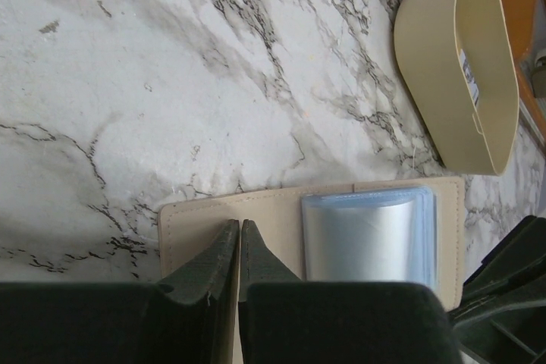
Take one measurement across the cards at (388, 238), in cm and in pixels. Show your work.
Real size ≈ 6.6 cm
Edge pixels: (303, 238), (436, 238)
Size in the image = 436 − 303 = 133 px
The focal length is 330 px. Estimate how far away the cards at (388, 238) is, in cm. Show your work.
Distance from the camera = focal length × real size / size in the image = 330 × 6.6 / 133 = 16.4 cm
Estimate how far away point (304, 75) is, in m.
0.181
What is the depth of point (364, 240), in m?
0.157
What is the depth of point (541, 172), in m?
0.658
